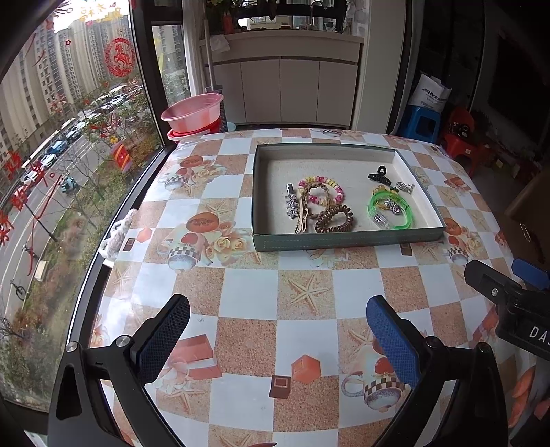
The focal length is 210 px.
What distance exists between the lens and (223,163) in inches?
15.58

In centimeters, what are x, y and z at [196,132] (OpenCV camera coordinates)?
(-45.4, -57.5, 103.4)

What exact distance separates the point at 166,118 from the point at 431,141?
6.628 feet

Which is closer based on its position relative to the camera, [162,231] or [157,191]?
[162,231]

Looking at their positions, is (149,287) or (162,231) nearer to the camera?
(149,287)

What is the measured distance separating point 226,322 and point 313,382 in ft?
0.382

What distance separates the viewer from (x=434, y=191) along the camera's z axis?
0.347 metres

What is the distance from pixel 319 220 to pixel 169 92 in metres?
1.524

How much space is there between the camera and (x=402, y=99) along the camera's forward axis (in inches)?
45.12

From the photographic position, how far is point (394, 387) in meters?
0.162

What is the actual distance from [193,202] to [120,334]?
23.8 cm

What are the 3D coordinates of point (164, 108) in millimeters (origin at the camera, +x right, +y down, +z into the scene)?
(-715, -804, 1032)

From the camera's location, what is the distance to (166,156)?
1.180 metres

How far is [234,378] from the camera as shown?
181 mm

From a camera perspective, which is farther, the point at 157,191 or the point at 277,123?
the point at 277,123

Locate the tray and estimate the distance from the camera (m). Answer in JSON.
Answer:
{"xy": [344, 237], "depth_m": 0.253}

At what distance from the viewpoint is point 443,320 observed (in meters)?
0.200

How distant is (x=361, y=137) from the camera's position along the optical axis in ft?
1.474
